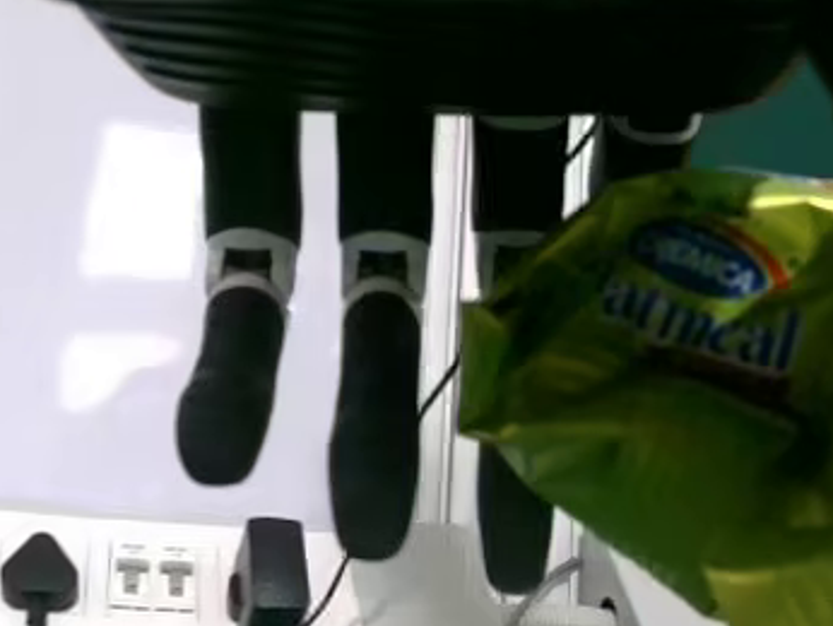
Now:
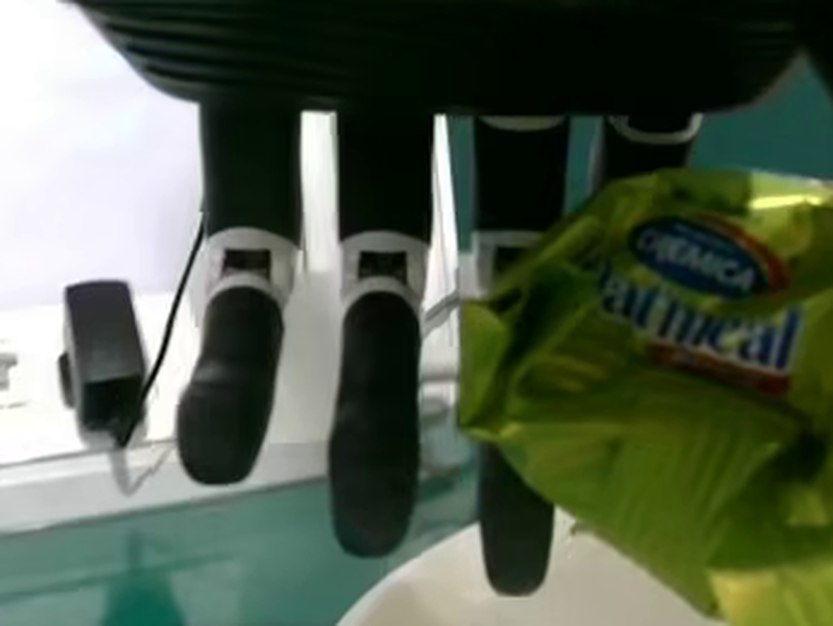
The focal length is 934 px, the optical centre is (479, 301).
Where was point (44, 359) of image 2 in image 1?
[217, 575]
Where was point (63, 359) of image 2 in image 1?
[235, 579]
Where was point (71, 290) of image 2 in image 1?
[251, 522]
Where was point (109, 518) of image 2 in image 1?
out of view
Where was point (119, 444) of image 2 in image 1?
out of view
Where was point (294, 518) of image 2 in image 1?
out of view
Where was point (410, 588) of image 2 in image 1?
out of view
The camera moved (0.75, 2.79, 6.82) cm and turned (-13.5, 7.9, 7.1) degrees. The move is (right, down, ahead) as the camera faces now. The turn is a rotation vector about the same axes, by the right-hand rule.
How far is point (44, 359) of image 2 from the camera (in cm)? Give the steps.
In image 1: (217, 575)
Lens distortion: too large to triangulate
Estimated depth ≈ 40.2 cm
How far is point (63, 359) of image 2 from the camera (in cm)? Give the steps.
In image 1: (235, 579)
Lens distortion: too large to triangulate
Estimated depth ≈ 39.1 cm
